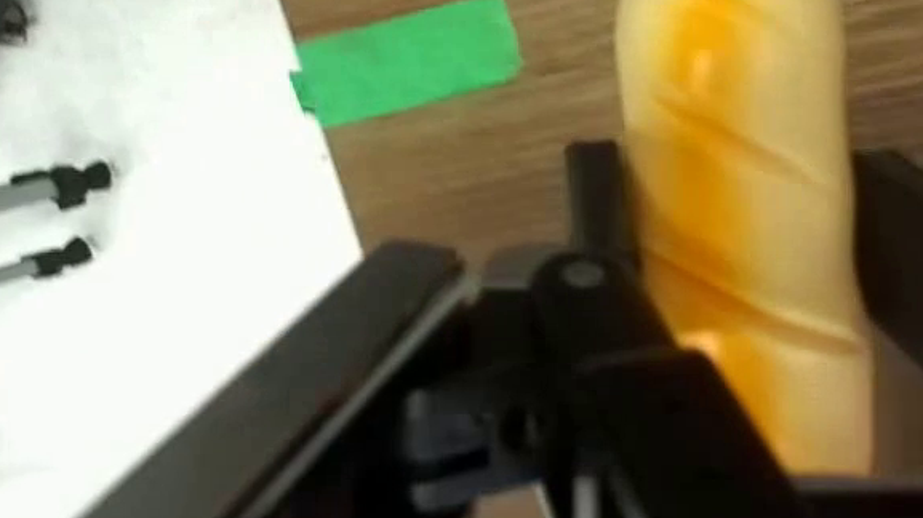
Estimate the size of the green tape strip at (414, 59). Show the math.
Real size ≈ 6.2 cm
Opposite edges: (296, 91), (513, 33)
Size in the image = √((513 - 296)² + (91 - 33)²) = 225 px
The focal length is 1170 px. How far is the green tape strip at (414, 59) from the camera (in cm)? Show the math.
Distance from the camera = focal length · real size / size in the image = 1170 · 6.2 / 225 = 32.2 cm
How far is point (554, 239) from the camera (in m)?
0.313
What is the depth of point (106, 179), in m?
1.087
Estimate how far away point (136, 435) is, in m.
1.147
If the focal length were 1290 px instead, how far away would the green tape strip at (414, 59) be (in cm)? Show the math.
Distance from the camera = focal length · real size / size in the image = 1290 · 6.2 / 225 = 35.5 cm
